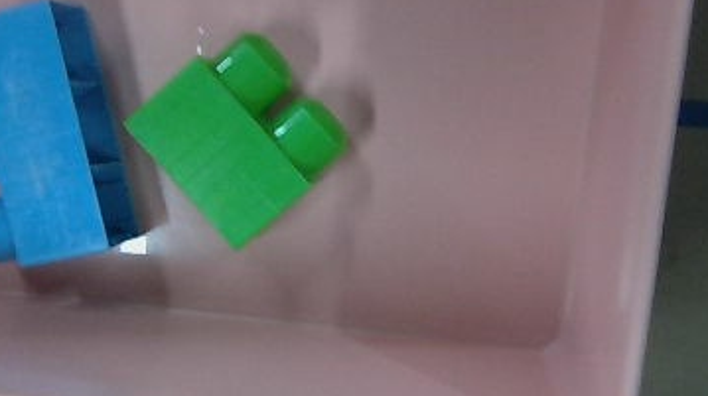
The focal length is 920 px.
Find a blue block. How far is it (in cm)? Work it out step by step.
Pixel: (42, 140)
Edge pixels: (0, 12), (63, 259)
Apparent size = sqrt((63 - 0)^2 + (259 - 12)^2) = 255 px
Real size: about 9.3 cm
Distance = focal length * real size / apparent size = 920 * 9.3 / 255 = 33.6 cm
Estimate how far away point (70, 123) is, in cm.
33.7
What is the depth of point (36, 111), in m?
0.34
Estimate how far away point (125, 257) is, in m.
0.38
